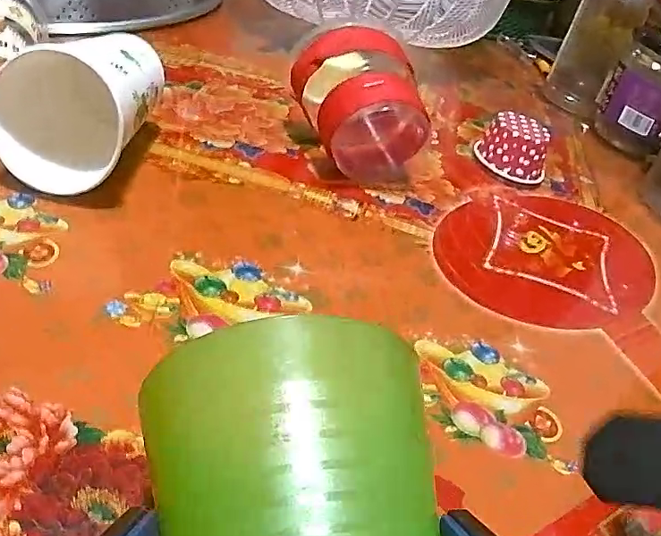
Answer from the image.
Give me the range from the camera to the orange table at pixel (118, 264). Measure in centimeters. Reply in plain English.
The camera is separated from the orange table at pixel (118, 264) by 27 cm.
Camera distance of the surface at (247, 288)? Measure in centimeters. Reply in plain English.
Along the camera's viewing axis, the surface at (247, 288) is 28 cm out.
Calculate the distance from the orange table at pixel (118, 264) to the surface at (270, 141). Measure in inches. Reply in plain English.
From the orange table at pixel (118, 264) to the surface at (270, 141) it is 5 in.
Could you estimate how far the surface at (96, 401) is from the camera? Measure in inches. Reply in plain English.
From where the picture was taken, the surface at (96, 401) is about 9 in away.
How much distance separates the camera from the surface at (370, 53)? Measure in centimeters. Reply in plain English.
The camera sees the surface at (370, 53) at a depth of 34 cm.
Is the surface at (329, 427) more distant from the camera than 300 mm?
no
